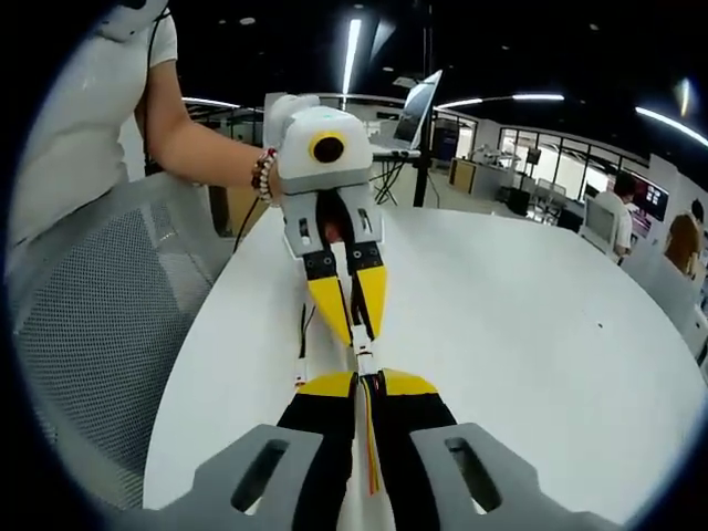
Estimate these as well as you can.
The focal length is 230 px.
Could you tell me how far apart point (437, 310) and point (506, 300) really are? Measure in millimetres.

119

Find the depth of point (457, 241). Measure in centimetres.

44.7

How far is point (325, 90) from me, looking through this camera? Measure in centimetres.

448.3

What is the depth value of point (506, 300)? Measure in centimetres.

29.1

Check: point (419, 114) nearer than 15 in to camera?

no

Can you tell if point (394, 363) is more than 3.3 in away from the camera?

yes

